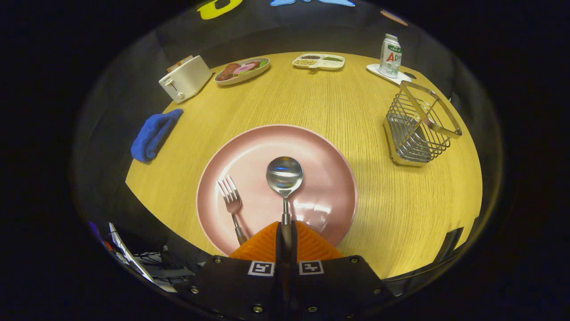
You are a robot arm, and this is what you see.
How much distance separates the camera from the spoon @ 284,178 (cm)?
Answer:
16.0 cm
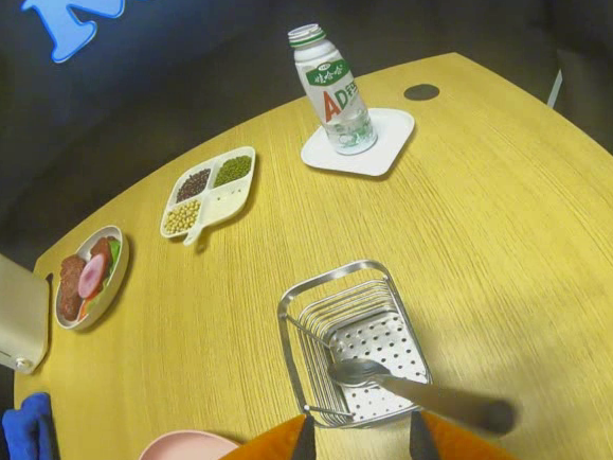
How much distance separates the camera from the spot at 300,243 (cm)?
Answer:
37.1 cm
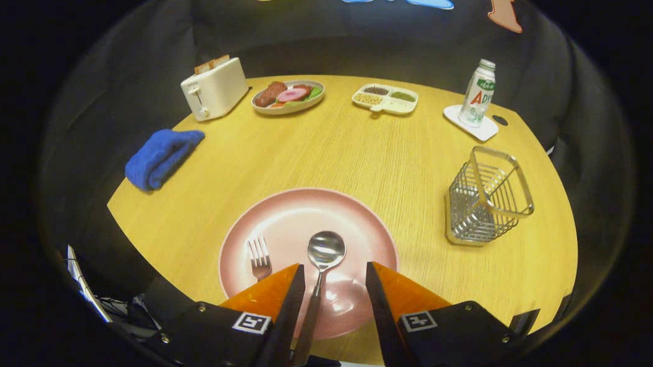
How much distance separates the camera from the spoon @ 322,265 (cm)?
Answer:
18.9 cm
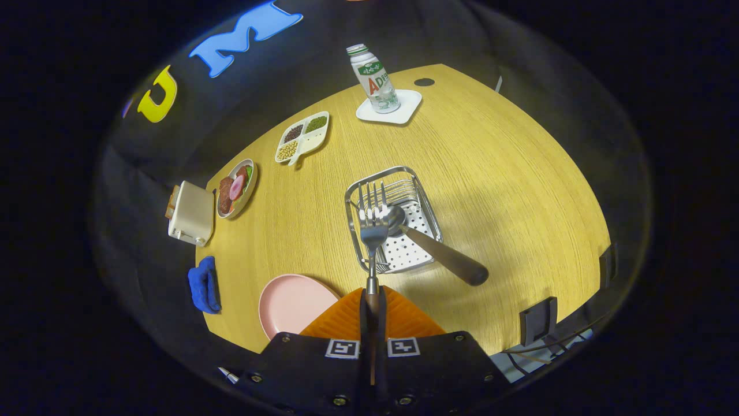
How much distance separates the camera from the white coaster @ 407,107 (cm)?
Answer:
34.0 cm
